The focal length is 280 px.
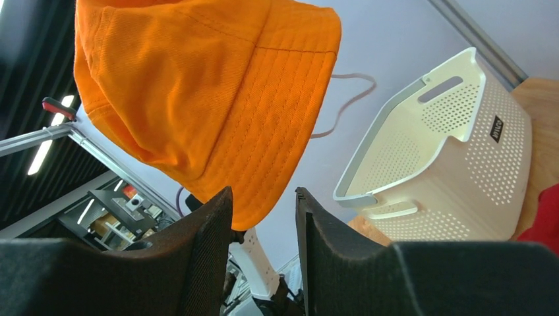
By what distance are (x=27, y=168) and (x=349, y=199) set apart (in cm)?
408.6

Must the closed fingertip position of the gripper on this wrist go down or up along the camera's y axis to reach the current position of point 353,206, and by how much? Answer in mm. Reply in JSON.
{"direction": "down", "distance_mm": 77}

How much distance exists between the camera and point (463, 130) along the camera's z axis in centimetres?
68.9

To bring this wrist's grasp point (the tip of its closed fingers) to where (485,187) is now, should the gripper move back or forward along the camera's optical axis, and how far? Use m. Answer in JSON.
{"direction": "forward", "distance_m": 0.278}

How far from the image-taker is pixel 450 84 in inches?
25.54

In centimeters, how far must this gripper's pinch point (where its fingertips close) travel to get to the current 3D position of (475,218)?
41.9

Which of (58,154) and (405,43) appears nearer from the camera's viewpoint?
(405,43)

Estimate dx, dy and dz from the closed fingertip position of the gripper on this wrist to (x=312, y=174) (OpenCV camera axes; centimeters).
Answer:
(12.0, 3.8, 76.4)

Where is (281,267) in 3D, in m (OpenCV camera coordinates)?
(0.019, 0.418, 1.060)

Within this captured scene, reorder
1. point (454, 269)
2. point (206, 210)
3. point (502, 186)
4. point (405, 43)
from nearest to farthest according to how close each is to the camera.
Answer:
1. point (454, 269)
2. point (206, 210)
3. point (502, 186)
4. point (405, 43)

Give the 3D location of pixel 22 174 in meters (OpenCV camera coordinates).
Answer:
(-2.952, 0.207, 3.248)

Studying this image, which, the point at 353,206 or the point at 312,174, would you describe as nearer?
the point at 353,206

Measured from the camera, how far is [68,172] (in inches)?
153.17

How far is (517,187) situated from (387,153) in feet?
0.931

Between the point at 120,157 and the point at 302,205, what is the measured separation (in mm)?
1078

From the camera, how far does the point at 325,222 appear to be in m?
0.094

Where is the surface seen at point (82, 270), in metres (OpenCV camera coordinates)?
(-0.026, 0.015, 0.037)

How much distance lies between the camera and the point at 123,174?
1033mm

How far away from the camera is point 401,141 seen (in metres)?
0.733

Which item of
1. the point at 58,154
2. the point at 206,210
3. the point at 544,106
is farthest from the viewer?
the point at 58,154

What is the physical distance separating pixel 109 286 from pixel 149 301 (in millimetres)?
16

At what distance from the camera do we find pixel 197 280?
79 millimetres

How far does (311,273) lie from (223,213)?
0.047m

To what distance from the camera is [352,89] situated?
2.619 feet

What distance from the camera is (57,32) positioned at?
7.195 feet

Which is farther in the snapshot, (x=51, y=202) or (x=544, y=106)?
(x=51, y=202)

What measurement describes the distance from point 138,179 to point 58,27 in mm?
1955
